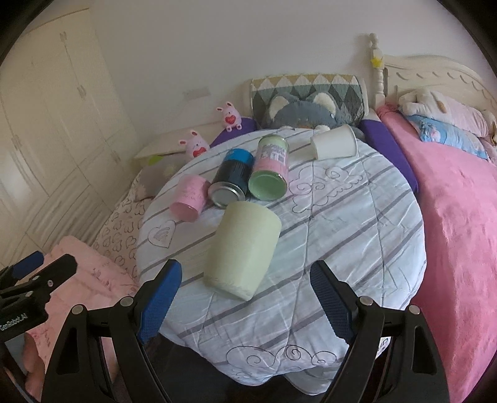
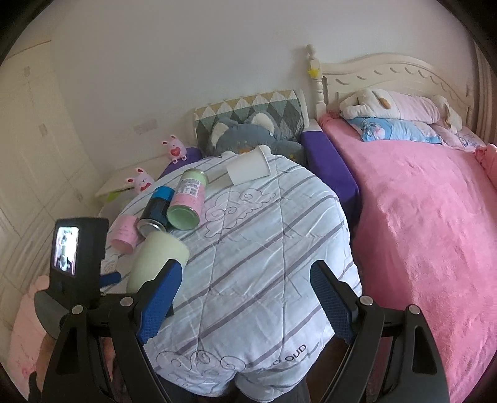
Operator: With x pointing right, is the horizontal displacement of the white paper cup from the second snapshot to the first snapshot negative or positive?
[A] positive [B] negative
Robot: [A]
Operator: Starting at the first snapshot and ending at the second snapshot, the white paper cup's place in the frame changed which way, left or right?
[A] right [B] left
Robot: [B]
